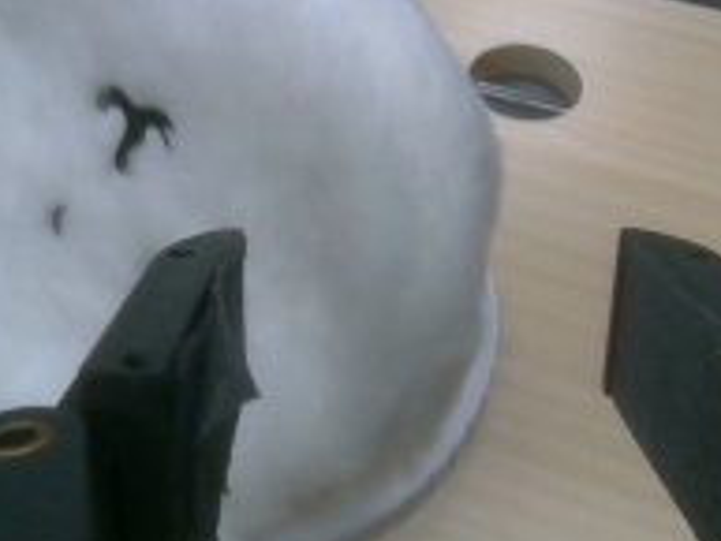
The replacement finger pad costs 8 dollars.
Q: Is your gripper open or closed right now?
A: It is open.
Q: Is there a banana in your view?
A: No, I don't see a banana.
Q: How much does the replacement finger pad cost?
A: 8 dollars
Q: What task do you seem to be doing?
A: I seem to be reaching toward a soft white fuzzy object on a wooden surface, perhaps to grasp it.
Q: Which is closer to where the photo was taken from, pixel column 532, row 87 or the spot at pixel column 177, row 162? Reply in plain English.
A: The spot at pixel column 177, row 162 is closest.
